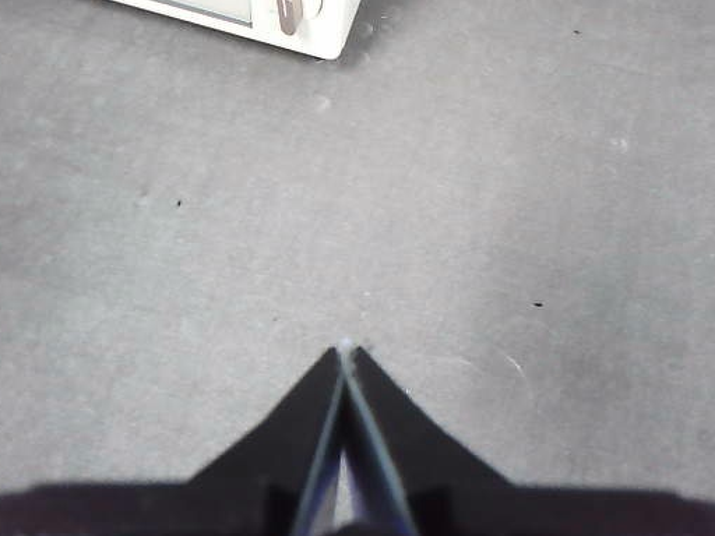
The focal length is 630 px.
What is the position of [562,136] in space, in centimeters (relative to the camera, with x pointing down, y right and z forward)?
(-10.0, 15.4, 47.5)

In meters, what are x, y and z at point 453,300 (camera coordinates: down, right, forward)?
(0.021, 0.063, 0.415)

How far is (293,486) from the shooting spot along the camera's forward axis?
0.078 metres

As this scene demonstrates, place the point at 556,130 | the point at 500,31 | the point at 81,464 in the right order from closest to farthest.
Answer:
the point at 81,464
the point at 556,130
the point at 500,31

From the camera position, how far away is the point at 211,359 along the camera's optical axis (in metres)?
0.384

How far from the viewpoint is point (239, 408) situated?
1.231 feet

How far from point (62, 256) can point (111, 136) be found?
94 millimetres

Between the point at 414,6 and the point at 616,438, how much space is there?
35.9 centimetres

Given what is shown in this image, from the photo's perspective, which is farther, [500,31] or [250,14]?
[500,31]

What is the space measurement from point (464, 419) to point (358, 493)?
11.14 inches

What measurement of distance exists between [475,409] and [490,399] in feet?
0.039

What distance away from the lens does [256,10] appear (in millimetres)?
420

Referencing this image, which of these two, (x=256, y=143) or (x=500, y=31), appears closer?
(x=256, y=143)

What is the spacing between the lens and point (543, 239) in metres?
0.439

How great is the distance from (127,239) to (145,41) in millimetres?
166

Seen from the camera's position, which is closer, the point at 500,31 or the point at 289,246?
the point at 289,246

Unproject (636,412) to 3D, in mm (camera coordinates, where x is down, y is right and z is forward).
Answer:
(89, 172, 399)

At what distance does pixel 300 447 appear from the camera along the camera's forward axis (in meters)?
0.088

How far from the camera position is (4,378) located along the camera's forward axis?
1.204 ft

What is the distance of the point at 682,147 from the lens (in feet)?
1.580

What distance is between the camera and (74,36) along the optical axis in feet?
1.522

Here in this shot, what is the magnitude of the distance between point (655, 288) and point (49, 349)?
1.283ft

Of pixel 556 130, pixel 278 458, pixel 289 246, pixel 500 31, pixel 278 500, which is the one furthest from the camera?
pixel 500 31
